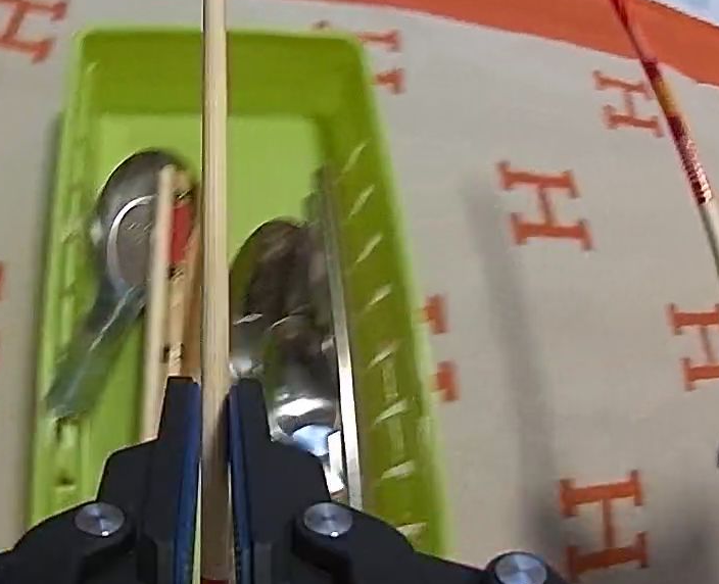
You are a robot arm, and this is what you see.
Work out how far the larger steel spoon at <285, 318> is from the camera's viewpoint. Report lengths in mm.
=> 213 mm from the camera.
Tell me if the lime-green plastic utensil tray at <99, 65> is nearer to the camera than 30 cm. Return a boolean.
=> true
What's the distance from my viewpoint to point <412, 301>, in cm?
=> 20.2 cm.
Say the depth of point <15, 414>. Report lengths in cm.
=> The depth is 19.3 cm.
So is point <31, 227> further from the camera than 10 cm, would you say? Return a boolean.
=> true
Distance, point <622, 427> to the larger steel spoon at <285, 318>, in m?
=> Looks like 0.161 m.
